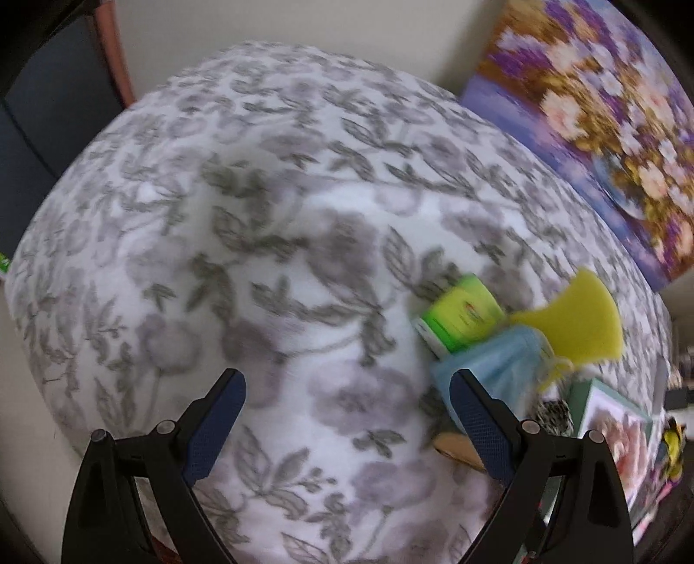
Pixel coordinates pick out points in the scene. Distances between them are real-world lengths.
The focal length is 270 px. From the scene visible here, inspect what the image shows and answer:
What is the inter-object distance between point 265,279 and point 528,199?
0.321 metres

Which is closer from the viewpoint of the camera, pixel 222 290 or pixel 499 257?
pixel 222 290

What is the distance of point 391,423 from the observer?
0.175 m

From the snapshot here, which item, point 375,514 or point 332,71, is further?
point 332,71

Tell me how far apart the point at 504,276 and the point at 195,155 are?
345 millimetres

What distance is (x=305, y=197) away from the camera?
0.218m

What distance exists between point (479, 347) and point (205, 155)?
31.3 cm

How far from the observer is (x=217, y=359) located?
0.572 ft

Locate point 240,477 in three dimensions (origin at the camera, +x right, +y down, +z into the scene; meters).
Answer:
(-0.076, 0.130, 0.150)

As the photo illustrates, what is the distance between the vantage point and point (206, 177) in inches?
8.32

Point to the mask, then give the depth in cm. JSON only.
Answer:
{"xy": [498, 364], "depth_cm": 14.5}

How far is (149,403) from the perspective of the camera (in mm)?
156

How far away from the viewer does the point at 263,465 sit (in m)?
0.156

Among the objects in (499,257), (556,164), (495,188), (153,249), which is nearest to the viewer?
(153,249)

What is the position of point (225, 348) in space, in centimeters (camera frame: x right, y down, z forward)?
(-8.7, 3.7, 17.8)

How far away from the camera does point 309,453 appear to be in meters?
0.163

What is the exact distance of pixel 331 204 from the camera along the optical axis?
22.0cm

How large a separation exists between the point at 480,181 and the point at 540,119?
19.8 cm
